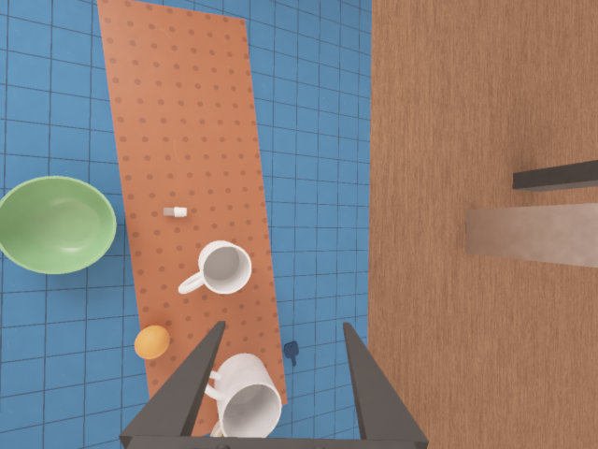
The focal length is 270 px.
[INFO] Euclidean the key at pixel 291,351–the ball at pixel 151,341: 10 inches
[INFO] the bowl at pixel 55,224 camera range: 15 inches
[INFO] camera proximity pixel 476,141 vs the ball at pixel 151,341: The ball at pixel 151,341
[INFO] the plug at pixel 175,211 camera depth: 17 inches
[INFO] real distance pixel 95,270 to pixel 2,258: 4 inches
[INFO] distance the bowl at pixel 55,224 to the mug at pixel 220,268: 9 inches
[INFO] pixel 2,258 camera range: 14 inches
